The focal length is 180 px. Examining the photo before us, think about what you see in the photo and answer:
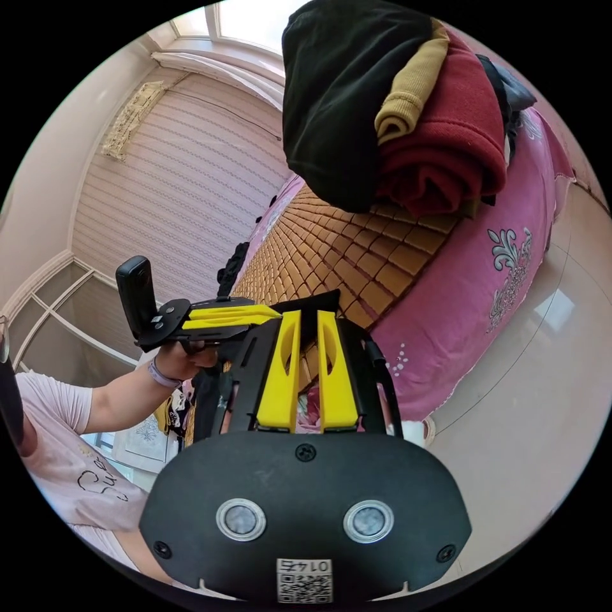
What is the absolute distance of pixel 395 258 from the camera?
17.8 centimetres

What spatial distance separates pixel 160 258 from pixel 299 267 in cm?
245.9

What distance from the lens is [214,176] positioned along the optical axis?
4.945 ft

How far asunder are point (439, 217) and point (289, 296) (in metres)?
0.295

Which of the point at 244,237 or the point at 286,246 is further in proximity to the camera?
the point at 244,237

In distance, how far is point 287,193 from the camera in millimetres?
1117

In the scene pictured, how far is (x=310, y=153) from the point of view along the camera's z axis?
4.94 inches

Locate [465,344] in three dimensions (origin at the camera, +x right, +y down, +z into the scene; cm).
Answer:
(16.1, 3.1, 13.9)

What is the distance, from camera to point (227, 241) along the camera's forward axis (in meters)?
1.994

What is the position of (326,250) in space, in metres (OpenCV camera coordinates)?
(0.035, -0.115, 0.318)

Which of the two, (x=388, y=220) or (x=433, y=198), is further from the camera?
(x=388, y=220)

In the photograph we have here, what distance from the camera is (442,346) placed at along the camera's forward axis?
14.3cm

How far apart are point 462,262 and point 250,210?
2.237m

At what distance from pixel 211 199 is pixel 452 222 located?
2.321 m

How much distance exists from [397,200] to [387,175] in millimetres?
25

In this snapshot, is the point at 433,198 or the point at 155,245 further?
the point at 155,245

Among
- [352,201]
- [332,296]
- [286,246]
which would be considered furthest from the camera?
[286,246]

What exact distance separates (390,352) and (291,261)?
1.159 ft

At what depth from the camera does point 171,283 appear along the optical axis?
2.046 metres

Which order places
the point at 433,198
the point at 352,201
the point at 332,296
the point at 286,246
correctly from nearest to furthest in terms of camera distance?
the point at 433,198 → the point at 352,201 → the point at 332,296 → the point at 286,246

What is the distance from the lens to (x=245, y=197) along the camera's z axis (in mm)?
1756

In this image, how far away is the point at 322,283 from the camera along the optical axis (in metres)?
0.291

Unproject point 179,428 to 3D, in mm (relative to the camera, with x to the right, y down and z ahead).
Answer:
(-906, 812, 928)
